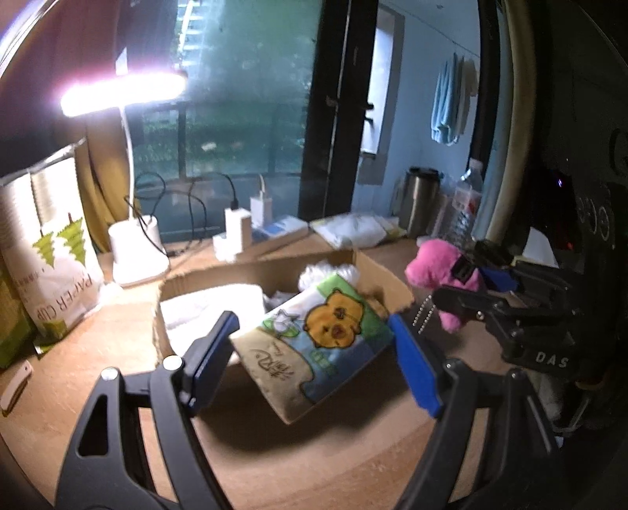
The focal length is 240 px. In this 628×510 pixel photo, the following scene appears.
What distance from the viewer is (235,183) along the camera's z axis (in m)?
0.550

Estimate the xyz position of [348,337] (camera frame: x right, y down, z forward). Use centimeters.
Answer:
(1.6, 3.7, 10.0)

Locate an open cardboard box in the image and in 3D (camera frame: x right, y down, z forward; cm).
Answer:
(196,281), at (-13.2, 3.2, 25.5)

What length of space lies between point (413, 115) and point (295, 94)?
215.2cm

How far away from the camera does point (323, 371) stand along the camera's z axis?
0.297 ft

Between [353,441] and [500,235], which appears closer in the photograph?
[353,441]

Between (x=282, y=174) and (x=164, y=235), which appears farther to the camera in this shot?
(x=282, y=174)

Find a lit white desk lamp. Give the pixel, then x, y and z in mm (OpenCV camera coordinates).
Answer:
(136, 251), at (-283, -2, 314)

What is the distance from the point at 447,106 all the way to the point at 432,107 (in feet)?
3.265

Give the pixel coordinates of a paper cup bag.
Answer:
(51, 255)

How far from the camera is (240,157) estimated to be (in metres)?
0.523

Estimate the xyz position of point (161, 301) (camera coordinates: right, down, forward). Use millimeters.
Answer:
(-154, 49, 209)

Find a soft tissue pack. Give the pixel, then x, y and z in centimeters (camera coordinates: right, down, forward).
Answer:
(318, 345), at (0.3, 3.9, 9.7)

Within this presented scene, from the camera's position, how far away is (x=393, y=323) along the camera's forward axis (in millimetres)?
109

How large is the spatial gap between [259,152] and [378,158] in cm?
196.2

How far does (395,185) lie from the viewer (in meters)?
2.425

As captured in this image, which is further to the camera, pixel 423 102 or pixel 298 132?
pixel 423 102

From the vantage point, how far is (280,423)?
0.583ft

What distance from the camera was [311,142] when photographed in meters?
0.571

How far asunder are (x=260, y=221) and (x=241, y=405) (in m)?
0.347

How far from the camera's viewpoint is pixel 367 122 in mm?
2157
